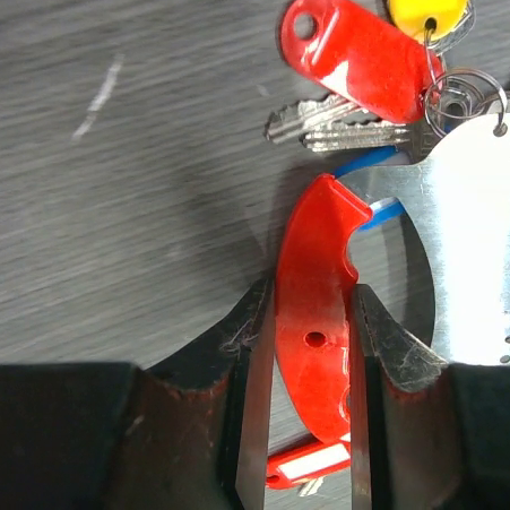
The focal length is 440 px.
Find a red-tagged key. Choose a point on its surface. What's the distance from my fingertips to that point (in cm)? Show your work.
Where the fingertips would meet: pixel (308, 291), depth ≈ 14.9 cm
Red-tagged key: pixel (345, 49), depth ≈ 11.4 cm
Forward = object depth - fingertip depth = 11.4 - 14.9 = -3.5 cm
Right of the fingertips ≈ 1.0 cm
Down from the fingertips ≈ -6.6 cm
Total distance = √(forward² + right² + down²) = √((-3.5)² + 1.0² + (-6.6)²) = 7.5 cm
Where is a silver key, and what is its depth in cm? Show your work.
Pixel: (297, 119)
Edge pixels: (264, 134), (345, 98)
Apparent size = √((345 - 264)² + (134 - 98)²) = 89 px
Physical size ≈ 2.5 cm
Distance = focal length · physical size / apparent size = 440 · 2.5 / 89 = 12.4 cm
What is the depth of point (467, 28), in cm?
12.5
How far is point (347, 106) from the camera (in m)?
0.12
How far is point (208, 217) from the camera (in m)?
0.13
